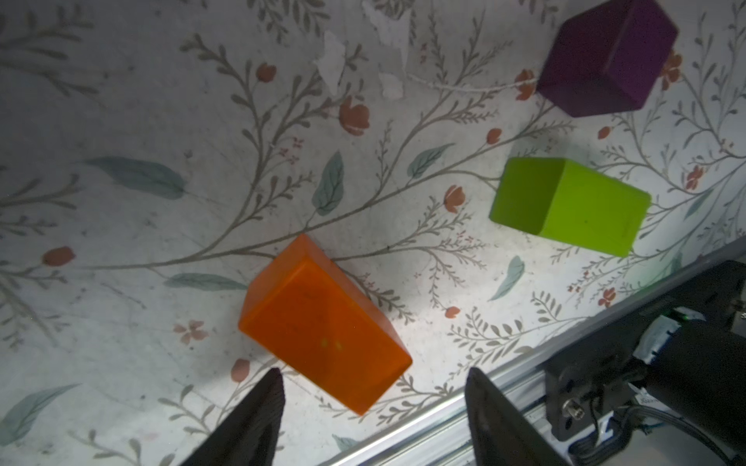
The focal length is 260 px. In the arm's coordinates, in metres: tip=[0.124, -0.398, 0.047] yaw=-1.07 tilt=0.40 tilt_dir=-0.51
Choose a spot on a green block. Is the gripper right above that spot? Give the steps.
Green block: at (560, 201)
Spot straight below the gripper: (373, 380)
Error right in the image ≈ 0.079 m
Error up in the image ≈ 0.057 m
Image right, in the arm's axes = (cos(yaw), sin(yaw)) = (cos(-1.07), sin(-1.07)) = (0.480, -0.877)
Image up, in the arm's axes = (-sin(yaw), cos(yaw)) = (0.877, 0.480)
Move = error right × image right + error up × image up = 0.079 × (0.480, -0.877) + 0.057 × (0.877, 0.480) = (0.088, -0.042) m
New position = tip + move = (0.124, -0.398) + (0.088, -0.042) = (0.212, -0.440) m
Length of the move = √(0.088² + (-0.042)²) = 0.098 m
Lined up (within 0.02 m)? 0.098 ≥ 0.02, so no
